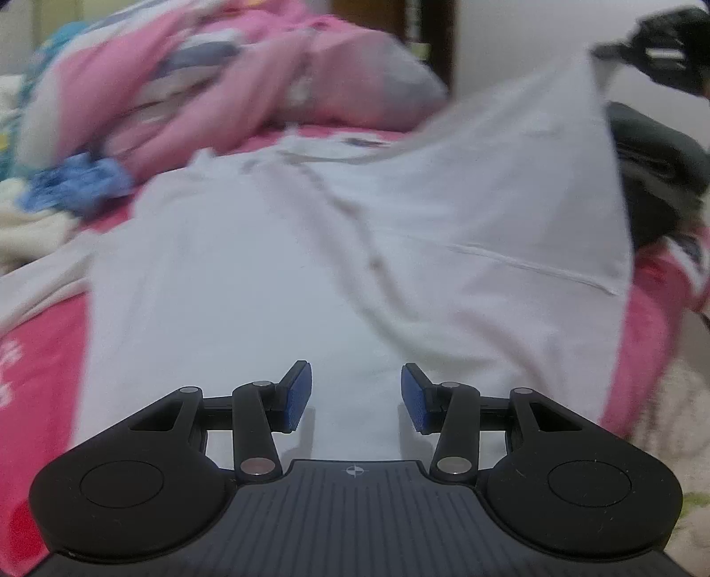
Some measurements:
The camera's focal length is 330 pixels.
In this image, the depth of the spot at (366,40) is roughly 539 millimeters.
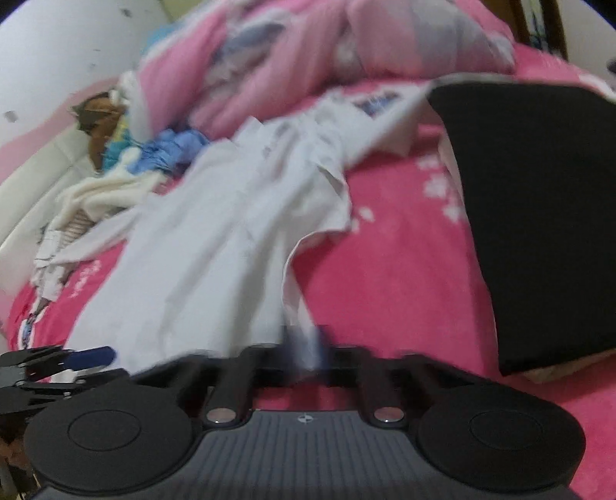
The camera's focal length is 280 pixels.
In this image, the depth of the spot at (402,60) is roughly 437 millimeters.
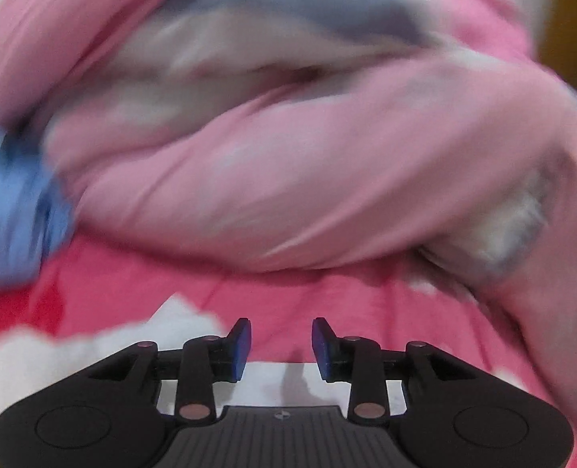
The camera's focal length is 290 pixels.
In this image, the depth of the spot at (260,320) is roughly 162 millimeters.
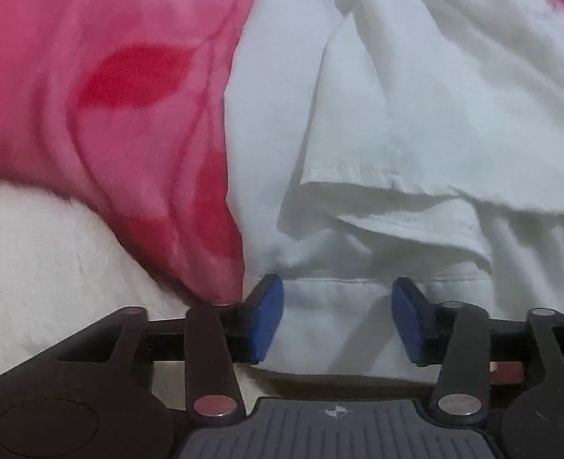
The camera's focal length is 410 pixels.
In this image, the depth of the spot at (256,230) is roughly 156 millimeters.
